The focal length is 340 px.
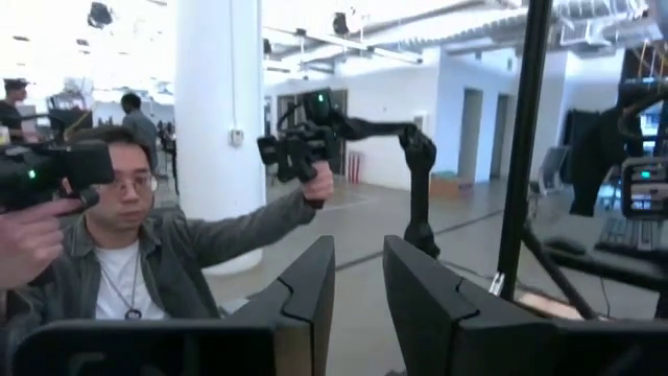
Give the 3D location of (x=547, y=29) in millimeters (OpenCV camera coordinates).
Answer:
(430, -318, 665)

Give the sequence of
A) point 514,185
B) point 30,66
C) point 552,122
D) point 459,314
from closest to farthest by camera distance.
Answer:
point 459,314 < point 514,185 < point 30,66 < point 552,122

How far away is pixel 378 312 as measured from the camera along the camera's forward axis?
7.763 feet

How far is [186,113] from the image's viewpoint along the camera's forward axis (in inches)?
99.57

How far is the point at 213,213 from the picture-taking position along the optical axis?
2.63m

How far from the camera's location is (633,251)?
1.01 meters

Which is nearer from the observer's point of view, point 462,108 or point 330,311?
point 330,311

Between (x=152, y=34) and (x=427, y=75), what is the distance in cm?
400.9

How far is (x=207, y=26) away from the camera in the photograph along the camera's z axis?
7.799 feet

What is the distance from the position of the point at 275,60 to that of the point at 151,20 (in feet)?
6.03

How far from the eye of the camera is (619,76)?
4.49m

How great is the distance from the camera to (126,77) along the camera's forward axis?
466.6 cm

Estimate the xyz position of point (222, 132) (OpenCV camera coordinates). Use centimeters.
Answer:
(-81.0, -43.1, 252.2)

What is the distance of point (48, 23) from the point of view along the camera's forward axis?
4.19 m

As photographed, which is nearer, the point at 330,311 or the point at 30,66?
the point at 330,311

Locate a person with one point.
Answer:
(116,251)

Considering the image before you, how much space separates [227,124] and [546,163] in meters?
3.93

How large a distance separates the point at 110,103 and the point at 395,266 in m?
5.61
